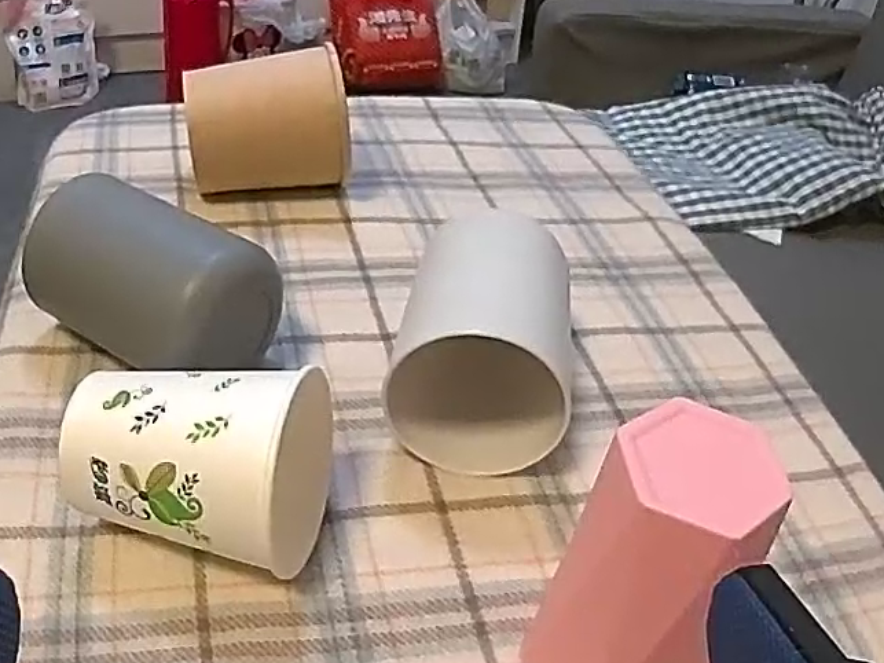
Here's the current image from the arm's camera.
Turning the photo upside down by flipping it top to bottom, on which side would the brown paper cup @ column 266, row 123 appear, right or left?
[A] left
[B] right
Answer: [A]
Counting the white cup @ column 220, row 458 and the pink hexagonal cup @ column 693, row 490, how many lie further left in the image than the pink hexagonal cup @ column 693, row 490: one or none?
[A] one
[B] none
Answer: [A]
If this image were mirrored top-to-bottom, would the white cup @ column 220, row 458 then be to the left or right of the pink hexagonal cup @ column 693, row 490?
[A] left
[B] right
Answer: [A]
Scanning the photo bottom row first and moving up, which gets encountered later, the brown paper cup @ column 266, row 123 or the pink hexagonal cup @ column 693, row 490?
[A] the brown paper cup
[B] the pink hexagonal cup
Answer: [A]
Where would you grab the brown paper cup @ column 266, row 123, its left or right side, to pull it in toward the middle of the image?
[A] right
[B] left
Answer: [A]
